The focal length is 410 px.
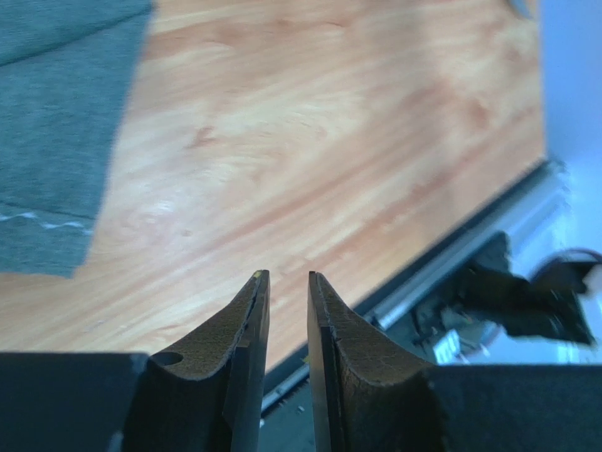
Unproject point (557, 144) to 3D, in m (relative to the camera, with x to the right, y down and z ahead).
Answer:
(0.403, -0.128, 0.648)

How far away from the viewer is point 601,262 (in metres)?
0.406

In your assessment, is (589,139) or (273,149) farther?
(589,139)

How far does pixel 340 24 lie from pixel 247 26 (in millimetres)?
93

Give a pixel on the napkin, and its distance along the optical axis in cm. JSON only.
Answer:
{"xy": [5, 142], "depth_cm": 19.7}

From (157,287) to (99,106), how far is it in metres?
0.125

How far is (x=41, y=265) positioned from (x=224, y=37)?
190mm

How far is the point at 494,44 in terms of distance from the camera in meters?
0.491

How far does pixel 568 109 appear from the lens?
0.619 m

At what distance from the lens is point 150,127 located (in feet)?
0.863

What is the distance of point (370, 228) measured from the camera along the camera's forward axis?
0.406 metres

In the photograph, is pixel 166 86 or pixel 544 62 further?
pixel 544 62

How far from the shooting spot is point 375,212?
40.7cm

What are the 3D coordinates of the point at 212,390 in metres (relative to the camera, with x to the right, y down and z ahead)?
(-0.010, 0.018, 0.045)

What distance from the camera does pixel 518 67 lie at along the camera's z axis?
0.531 metres

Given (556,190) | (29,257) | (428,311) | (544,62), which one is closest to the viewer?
(29,257)

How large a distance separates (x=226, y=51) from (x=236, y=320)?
243 mm

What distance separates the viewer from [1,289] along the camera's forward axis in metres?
0.225
